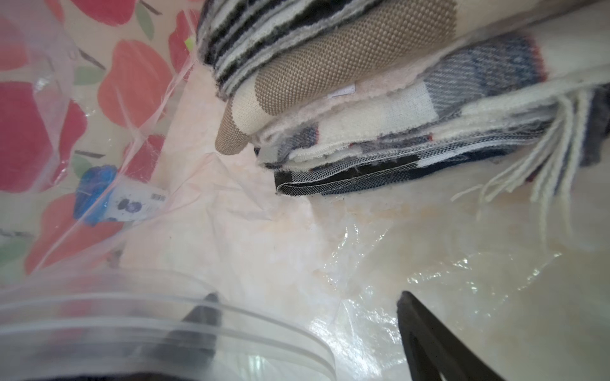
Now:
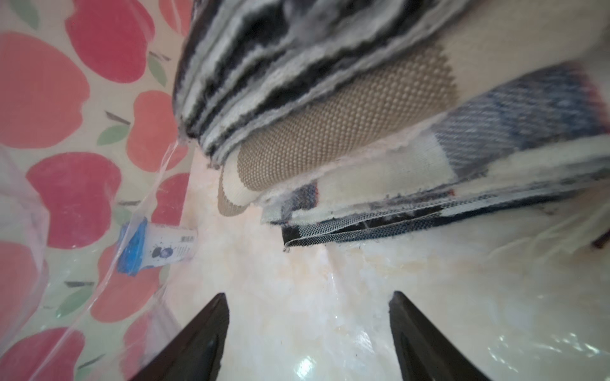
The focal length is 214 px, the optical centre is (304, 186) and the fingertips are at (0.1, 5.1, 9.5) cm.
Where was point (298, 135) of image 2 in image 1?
[324, 51]
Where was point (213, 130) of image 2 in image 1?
[239, 47]
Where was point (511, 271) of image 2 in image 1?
[465, 211]
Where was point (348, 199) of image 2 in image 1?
[348, 136]
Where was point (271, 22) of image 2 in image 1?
out of view
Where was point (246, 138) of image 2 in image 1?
[267, 61]
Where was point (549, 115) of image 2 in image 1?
[507, 70]
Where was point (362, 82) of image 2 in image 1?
[388, 4]
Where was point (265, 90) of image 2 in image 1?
[306, 0]
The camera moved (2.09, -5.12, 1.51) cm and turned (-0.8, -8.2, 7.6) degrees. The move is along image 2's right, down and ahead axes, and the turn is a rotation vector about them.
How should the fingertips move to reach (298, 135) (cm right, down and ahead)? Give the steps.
In image 1: (324, 51)
Lens distortion: small
With the camera's turn undone = (324, 51) rotated by (0.8, 8.2, -7.6) degrees = (337, 41)
Shift in y = 41 − 135 = -94 px
Pixels from centre = 41 − 186 = -145 px
Depth = (focal length × move down − pixels from centre × move ahead) ÷ shift = (214 × (-5.12) − (-145) × 1.51) ÷ (-94) = (-1095.68 − (-218.95)) ÷ (-94) = -876.73 ÷ (-94) = 9.3 cm
Right of the camera = (x − centre x) × depth ÷ focal length = (298 − 304) × 9.3 ÷ 214 = -0.3 cm
Down from the camera = (y − centre y) × depth ÷ focal length = (135 − 186) × 9.3 ÷ 214 = -2.2 cm
Offset = (right, down, depth) − fingertips = (-0.3, -2.2, 9.3) − (0.1, 5.1, 9.5) = (-0.4, -7.3, -0.2) cm
Would the fingertips close on that exact spot? no
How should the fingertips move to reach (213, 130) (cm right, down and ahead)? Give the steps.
In image 1: (239, 47)
Lens distortion: small
With the camera's turn undone = (239, 47) rotated by (0.8, 8.2, -7.6) degrees = (254, 56)
Shift in y = 56 − 130 = -74 px
Pixels from centre = 56 − 186 = -130 px
Depth = (focal length × move down − pixels from centre × move ahead) ÷ shift = (214 × (-5.12) − (-130) × 1.51) ÷ (-74) = (-1095.68 − (-196.3)) ÷ (-74) = -899.38 ÷ (-74) = 12.2 cm
Right of the camera ≈ -5.2 cm
Down from the camera ≈ -3.0 cm
Offset = (right, down, depth) − fingertips = (-5.2, -3.0, 12.2) − (0.1, 5.1, 9.5) = (-5.3, -8.1, 2.7) cm
Would the fingertips close on that exact spot? no
